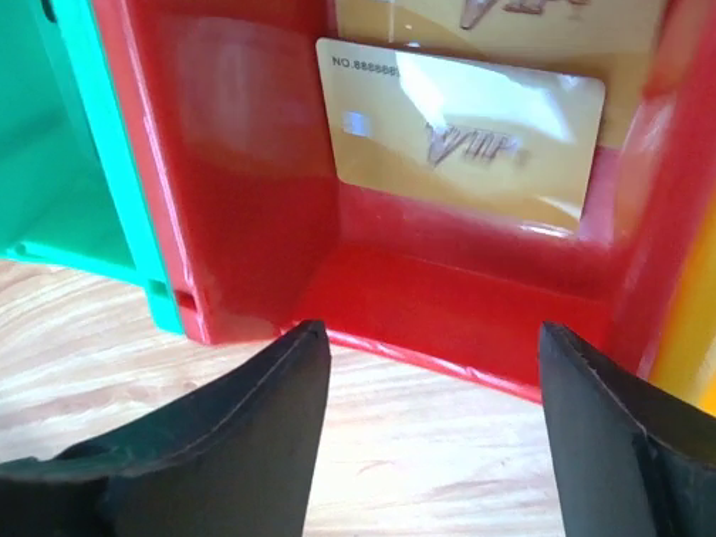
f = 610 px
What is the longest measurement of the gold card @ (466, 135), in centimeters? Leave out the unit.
8.2
